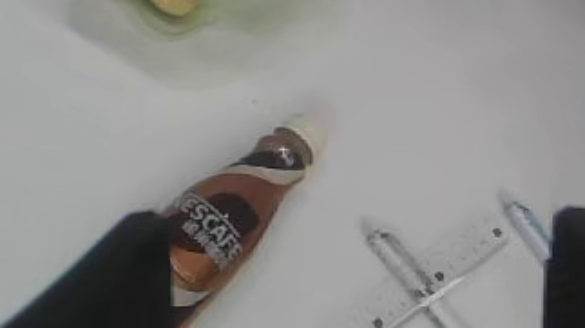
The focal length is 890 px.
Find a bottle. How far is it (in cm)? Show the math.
Location: (220, 218)
Edges: (191, 187), (256, 240)
Apparent size = √((256 − 191)² + (240 − 187)²) = 84 px
Physical size ≈ 4.9 cm
Distance = focal length × physical size ÷ apparent size = 890 × 4.9 ÷ 84 = 51.9 cm
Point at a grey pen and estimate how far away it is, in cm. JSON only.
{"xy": [384, 241], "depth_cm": 58.1}
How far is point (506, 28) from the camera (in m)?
0.702
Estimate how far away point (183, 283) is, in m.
0.491
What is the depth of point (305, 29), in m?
0.663
